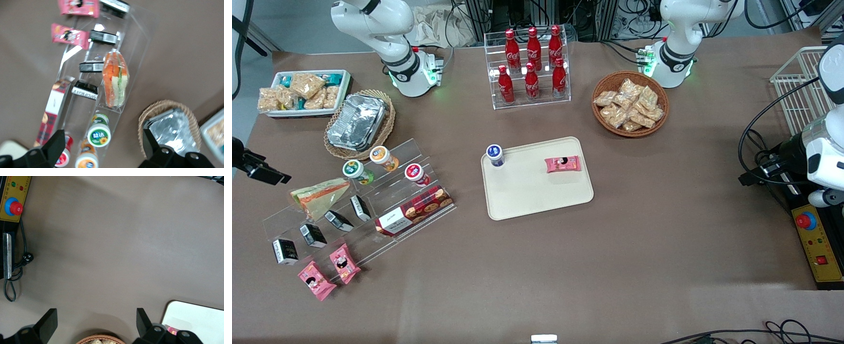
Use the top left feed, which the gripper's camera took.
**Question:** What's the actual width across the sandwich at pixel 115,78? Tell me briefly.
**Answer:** Best guess: 5.6 centimetres.

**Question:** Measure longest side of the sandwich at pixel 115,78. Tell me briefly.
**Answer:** Roughly 15.5 centimetres at its longest.

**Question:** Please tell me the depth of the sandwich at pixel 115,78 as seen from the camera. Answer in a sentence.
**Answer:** Its depth is about 27.5 centimetres.

